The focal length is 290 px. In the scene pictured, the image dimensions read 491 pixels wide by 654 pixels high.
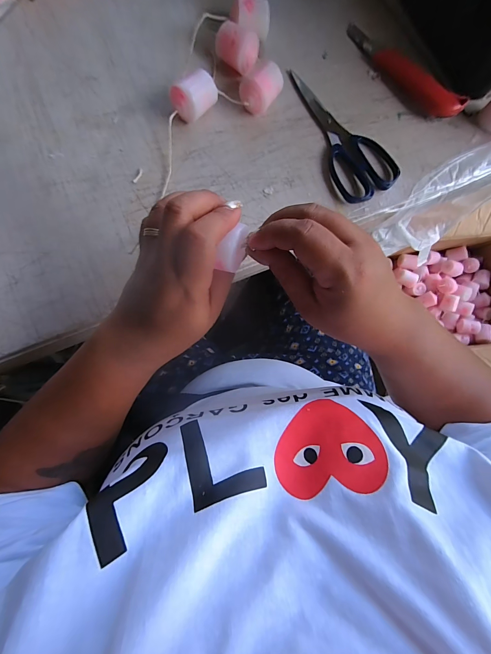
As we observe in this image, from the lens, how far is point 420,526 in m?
0.15

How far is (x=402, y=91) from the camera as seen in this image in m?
0.37

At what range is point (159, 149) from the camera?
332mm

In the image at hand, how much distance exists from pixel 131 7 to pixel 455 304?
2.770 feet

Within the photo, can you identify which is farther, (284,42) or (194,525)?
(284,42)

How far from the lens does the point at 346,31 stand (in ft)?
1.25

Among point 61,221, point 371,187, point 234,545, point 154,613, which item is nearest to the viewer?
point 154,613

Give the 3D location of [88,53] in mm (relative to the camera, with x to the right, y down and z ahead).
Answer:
(-180, -314, 338)

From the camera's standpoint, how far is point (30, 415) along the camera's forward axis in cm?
23.9

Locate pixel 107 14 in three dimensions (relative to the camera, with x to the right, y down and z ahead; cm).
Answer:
(-16.3, -37.0, 34.9)

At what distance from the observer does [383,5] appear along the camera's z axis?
0.40 metres

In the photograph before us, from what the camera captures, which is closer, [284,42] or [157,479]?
[157,479]

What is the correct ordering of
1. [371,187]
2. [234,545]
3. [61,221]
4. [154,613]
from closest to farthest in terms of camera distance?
[154,613] → [234,545] → [61,221] → [371,187]

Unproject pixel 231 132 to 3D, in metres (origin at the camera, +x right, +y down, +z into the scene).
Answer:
(-0.016, -0.225, 0.340)

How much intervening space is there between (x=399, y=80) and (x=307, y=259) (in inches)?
14.86

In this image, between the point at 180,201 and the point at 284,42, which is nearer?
the point at 180,201

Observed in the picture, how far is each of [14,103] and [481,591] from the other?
0.54 metres

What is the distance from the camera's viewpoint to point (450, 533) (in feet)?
0.50

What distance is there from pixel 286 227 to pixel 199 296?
0.07 m

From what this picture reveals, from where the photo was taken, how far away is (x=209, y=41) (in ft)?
1.17

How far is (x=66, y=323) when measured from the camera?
30.1 cm

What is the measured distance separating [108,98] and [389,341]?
1.291ft

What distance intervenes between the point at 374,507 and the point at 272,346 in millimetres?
303
